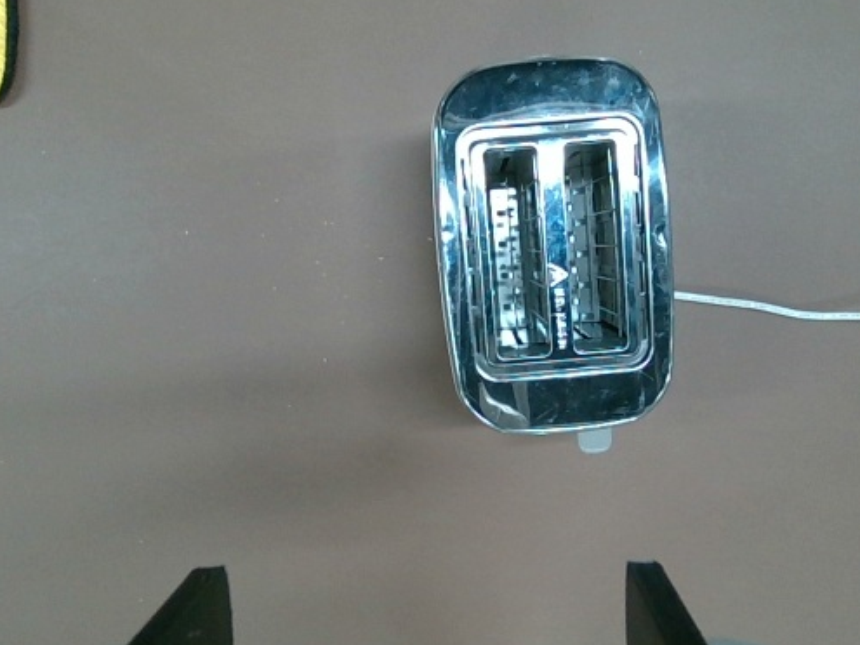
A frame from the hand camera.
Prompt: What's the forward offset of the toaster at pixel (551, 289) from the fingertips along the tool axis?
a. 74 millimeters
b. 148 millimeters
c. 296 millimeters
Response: c

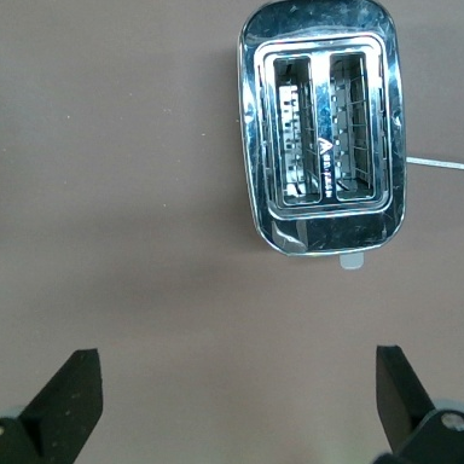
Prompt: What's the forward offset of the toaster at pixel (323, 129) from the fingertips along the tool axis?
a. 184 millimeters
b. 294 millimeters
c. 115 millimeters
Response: b

